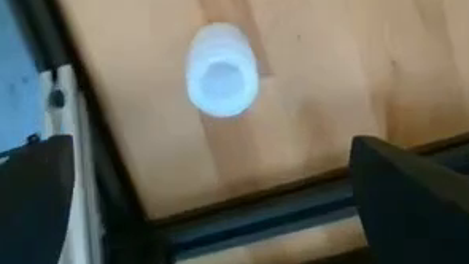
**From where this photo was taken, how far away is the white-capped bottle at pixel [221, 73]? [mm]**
220 millimeters from the camera.

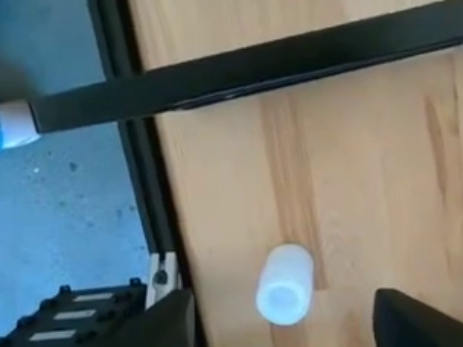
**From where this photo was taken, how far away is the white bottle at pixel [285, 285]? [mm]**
292 millimeters from the camera.

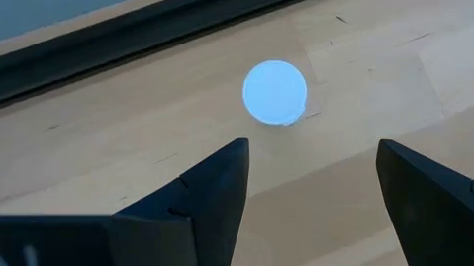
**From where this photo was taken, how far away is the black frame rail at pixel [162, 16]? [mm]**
178 millimeters from the camera.

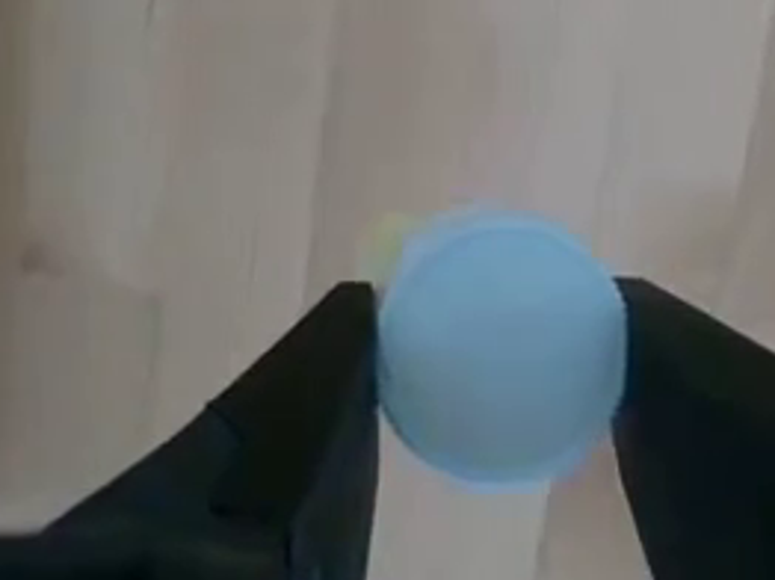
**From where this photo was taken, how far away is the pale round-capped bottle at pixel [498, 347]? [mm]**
90 millimeters from the camera.

